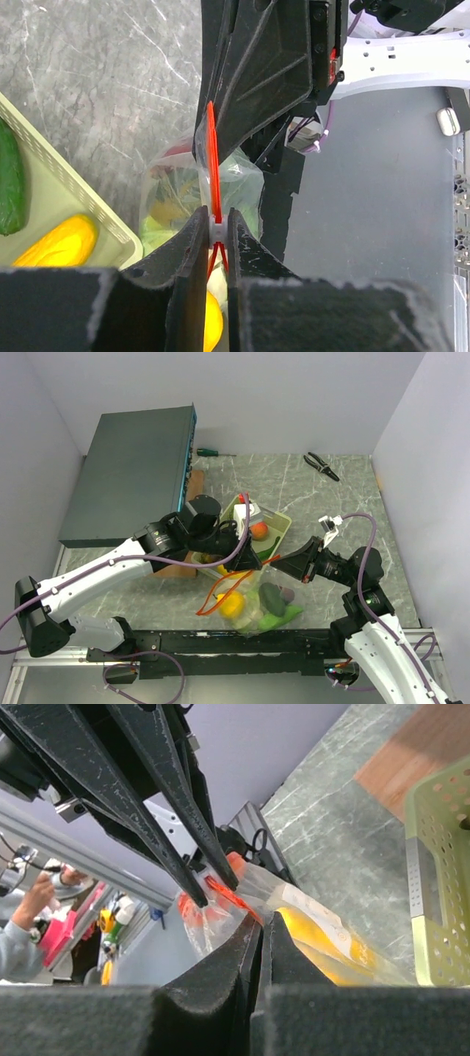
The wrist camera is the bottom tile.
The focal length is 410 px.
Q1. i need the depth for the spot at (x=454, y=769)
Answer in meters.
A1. Roughly 0.341 m.

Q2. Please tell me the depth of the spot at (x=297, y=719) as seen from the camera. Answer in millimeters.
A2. It's about 786 mm away.

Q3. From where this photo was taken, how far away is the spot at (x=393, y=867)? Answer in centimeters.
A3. Roughly 45.4 cm.

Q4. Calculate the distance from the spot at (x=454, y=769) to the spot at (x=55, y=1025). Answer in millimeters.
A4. I get 390 mm.

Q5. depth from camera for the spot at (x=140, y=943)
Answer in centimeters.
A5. I'd say 95.8 cm.

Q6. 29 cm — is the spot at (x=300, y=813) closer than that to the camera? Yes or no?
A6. no

